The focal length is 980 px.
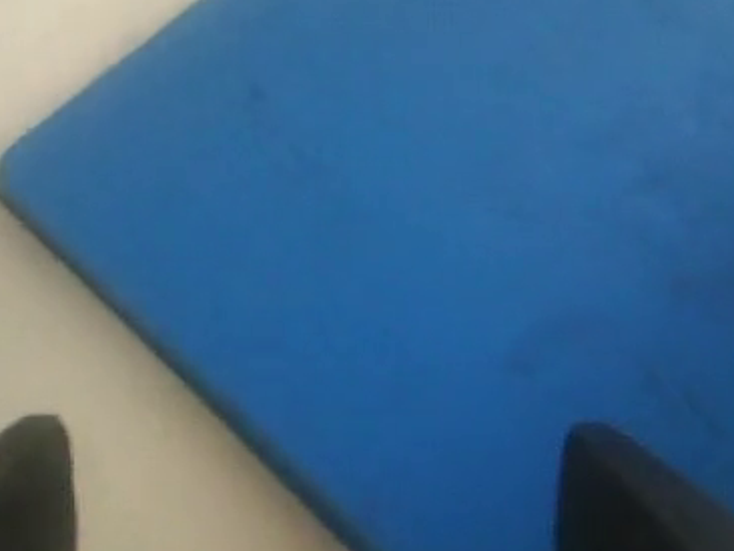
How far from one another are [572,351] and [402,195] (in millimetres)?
40

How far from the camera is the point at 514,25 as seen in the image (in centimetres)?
19.0

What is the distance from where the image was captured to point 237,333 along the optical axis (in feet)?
0.513

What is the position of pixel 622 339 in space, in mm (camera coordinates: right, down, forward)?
(46, 11, 177)

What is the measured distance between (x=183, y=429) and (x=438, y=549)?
4.4cm

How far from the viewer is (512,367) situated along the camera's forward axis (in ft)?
0.555

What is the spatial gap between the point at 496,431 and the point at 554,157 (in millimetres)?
53

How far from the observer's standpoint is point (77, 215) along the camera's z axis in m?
0.154

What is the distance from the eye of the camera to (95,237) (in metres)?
0.154

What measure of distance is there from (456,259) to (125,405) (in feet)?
0.200

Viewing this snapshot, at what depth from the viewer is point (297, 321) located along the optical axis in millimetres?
160

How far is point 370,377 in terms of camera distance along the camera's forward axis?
0.528ft

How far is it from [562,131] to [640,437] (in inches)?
2.28

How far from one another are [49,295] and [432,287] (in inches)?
2.47

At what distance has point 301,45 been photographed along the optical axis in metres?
0.174

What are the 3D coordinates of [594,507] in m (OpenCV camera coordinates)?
(0.025, 0.025, 0.109)

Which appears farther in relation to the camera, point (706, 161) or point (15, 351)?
point (706, 161)

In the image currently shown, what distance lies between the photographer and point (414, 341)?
0.542 feet

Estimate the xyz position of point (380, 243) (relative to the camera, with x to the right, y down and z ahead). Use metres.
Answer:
(0.002, -0.005, 0.168)
